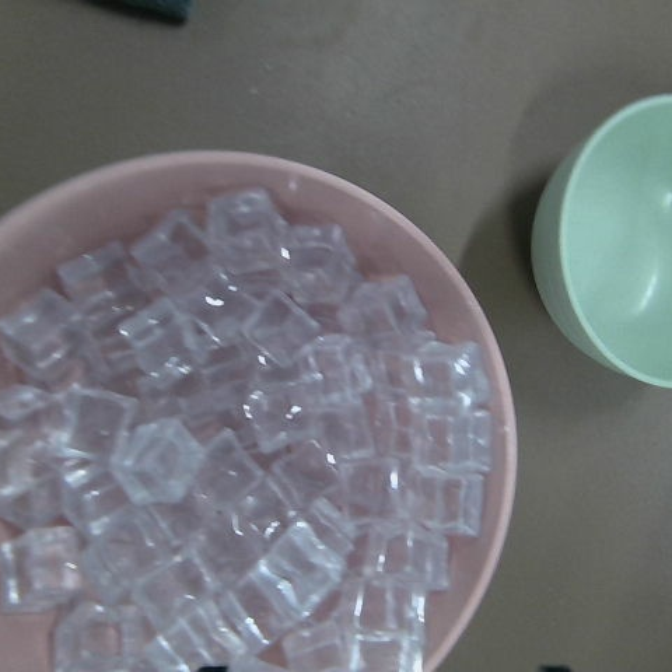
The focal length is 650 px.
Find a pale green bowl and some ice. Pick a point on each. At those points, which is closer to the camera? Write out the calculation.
Pale green bowl: at (653, 227), depth ≈ 34.9 cm
Ice: at (37, 566), depth ≈ 22.8 cm
Depths: 22.8 < 34.9
Answer: ice
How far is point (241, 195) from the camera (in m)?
0.217
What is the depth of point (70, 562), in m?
0.233
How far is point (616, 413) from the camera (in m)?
0.354
